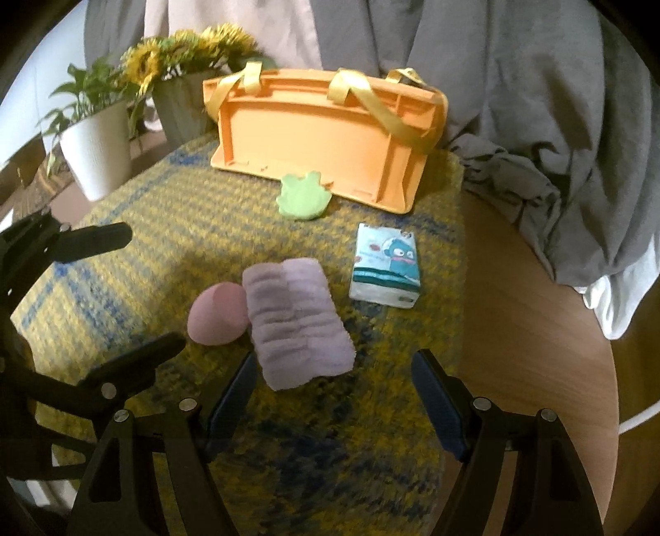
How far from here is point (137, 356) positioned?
0.081 meters

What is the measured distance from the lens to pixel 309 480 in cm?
11.1

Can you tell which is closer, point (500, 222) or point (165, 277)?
point (165, 277)

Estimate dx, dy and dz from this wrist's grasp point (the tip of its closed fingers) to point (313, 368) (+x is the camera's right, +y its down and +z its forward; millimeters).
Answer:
(-12, 10, 4)

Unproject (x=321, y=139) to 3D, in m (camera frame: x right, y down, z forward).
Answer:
(-0.014, -0.157, 0.246)

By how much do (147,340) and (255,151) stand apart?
25.7cm

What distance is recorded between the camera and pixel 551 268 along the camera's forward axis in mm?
263

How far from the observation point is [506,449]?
0.054 metres

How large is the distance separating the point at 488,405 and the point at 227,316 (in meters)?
0.142

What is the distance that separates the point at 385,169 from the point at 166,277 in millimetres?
242

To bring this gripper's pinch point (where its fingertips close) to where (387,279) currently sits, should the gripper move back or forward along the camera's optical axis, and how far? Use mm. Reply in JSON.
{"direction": "forward", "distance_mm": 51}

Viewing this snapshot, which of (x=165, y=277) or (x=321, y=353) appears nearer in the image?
(x=321, y=353)

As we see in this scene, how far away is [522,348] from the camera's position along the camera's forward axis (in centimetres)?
18.8

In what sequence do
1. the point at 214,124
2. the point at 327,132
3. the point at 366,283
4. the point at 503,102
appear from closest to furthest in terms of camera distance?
the point at 366,283
the point at 327,132
the point at 503,102
the point at 214,124

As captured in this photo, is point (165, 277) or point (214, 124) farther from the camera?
point (214, 124)

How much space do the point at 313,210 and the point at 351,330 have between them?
5.09 inches

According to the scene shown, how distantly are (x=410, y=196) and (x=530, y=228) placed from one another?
0.226 m

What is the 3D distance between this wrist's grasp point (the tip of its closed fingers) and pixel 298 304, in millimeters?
37

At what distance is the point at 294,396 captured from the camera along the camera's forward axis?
145mm

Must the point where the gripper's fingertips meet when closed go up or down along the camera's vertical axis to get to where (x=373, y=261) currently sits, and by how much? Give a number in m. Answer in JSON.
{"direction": "up", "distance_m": 0.052}

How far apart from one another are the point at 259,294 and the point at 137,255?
0.565ft

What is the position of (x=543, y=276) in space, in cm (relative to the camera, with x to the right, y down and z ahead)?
(29.0, -1.0, 26.3)

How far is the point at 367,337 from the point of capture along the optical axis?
17.8cm

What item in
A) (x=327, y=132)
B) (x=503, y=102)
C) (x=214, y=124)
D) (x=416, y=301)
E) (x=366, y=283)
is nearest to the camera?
(x=366, y=283)

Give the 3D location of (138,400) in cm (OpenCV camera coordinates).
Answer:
(-13.5, 8.1, 12.2)

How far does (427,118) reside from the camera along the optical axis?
0.604 feet

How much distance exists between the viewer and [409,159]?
0.766 feet
